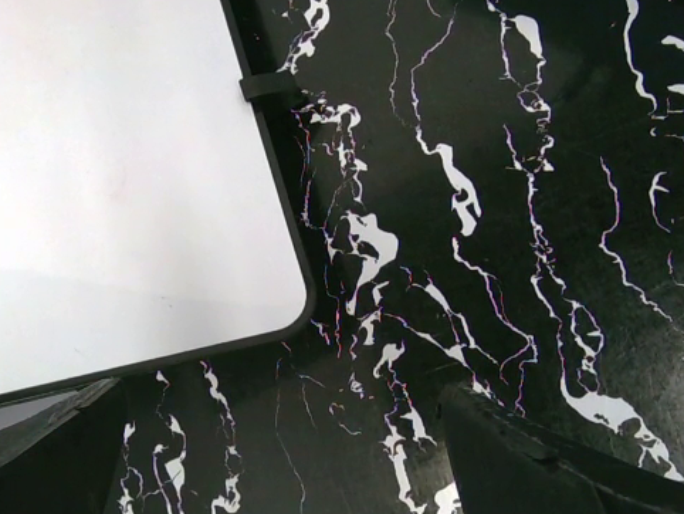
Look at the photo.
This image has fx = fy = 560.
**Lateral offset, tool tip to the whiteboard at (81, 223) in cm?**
left: 10.4

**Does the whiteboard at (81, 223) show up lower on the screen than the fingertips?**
no

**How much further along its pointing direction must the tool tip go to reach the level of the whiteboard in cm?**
13.6

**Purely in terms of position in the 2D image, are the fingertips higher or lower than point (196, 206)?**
lower

